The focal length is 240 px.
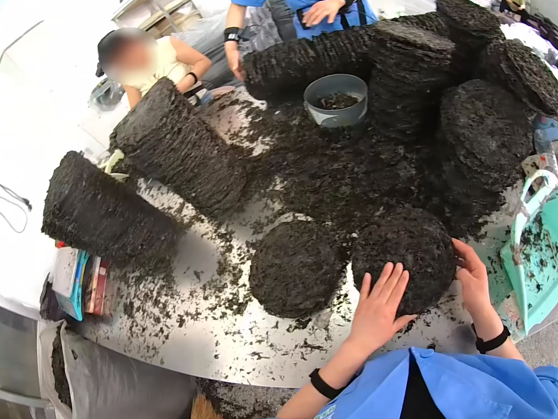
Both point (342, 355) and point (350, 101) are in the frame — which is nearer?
point (342, 355)

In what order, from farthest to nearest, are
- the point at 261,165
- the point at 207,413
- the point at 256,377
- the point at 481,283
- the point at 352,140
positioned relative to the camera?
1. the point at 207,413
2. the point at 261,165
3. the point at 352,140
4. the point at 256,377
5. the point at 481,283

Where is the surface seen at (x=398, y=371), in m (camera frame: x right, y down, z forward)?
(0.158, 0.215, 0.239)

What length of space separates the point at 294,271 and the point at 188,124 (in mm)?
399

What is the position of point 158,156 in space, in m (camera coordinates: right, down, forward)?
(-0.268, -0.118, 0.478)

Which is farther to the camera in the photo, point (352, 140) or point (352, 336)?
point (352, 140)

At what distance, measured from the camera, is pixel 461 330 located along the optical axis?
350 millimetres

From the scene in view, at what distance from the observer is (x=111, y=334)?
27.29 inches

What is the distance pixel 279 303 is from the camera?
471 millimetres

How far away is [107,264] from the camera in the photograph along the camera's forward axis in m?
0.85

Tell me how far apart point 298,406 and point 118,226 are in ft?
2.12

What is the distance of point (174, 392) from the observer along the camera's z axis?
100.2 cm

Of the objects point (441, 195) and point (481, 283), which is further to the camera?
point (441, 195)

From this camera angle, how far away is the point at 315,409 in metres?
0.28

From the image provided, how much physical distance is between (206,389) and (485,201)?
1.63m

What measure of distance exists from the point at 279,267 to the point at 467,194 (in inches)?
18.40

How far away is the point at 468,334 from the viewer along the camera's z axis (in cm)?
34.3

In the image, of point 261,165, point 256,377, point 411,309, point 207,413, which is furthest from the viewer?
point 207,413

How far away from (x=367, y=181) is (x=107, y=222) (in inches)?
28.35

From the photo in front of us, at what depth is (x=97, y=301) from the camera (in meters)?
0.77

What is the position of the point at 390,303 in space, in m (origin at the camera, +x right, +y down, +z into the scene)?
(0.187, 0.158, 0.352)

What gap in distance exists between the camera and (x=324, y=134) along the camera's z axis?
68.4cm

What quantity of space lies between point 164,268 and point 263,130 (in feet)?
1.92
